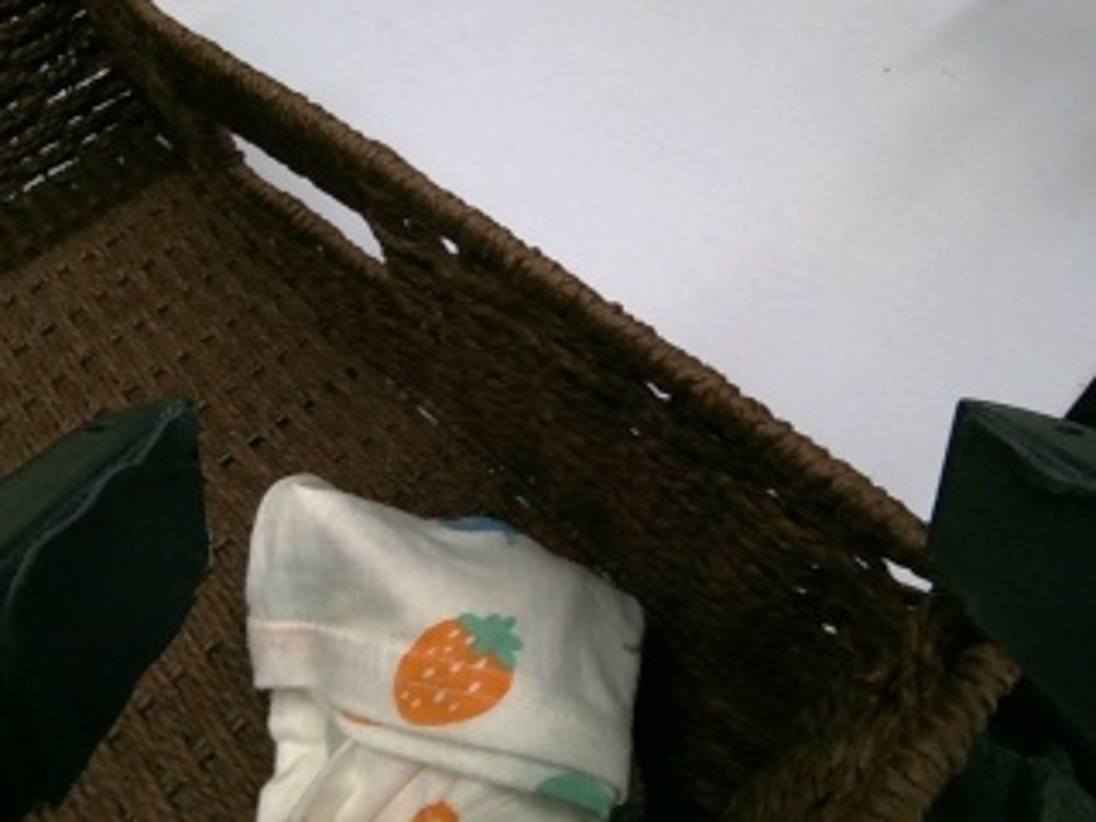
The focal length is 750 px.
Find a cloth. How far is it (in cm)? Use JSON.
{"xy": [446, 645], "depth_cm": 16.4}
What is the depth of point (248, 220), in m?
0.298
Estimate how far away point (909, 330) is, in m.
0.268
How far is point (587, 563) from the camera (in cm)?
23.2
